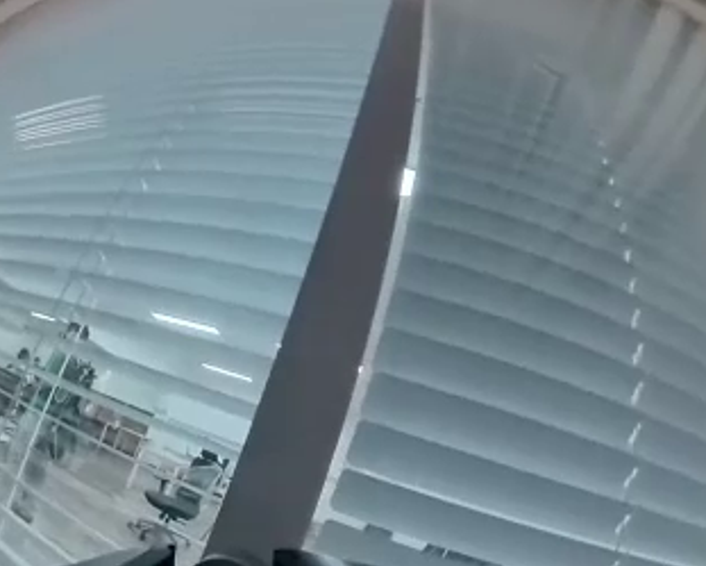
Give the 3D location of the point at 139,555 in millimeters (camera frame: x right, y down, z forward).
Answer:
(-52, 70, 59)

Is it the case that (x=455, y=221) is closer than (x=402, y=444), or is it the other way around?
(x=402, y=444)

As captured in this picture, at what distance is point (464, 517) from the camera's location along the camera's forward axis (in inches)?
5.06

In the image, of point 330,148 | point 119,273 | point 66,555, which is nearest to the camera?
point 66,555

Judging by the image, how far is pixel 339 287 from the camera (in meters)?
0.148

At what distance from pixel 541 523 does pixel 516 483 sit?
0.073 feet

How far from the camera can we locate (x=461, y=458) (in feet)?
0.464

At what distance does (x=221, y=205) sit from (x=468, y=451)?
200 mm

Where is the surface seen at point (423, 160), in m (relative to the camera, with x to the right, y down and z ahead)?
(0.044, -0.074, 0.222)

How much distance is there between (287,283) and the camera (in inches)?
7.38

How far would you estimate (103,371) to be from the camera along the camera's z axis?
16.0 centimetres

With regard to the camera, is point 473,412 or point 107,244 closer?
point 473,412

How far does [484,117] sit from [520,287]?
0.471ft

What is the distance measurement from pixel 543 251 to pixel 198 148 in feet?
0.801

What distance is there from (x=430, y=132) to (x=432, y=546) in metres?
0.234

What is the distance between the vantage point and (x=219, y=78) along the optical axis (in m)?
0.317

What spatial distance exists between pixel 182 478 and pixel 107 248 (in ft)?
0.557

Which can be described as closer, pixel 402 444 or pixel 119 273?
pixel 402 444

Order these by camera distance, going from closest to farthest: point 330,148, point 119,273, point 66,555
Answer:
point 66,555, point 119,273, point 330,148

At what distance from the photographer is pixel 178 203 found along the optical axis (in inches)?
8.88

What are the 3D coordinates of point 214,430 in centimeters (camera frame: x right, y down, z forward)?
(-6.5, 7.0, 14.7)

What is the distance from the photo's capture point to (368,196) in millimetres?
186

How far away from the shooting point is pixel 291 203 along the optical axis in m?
0.220
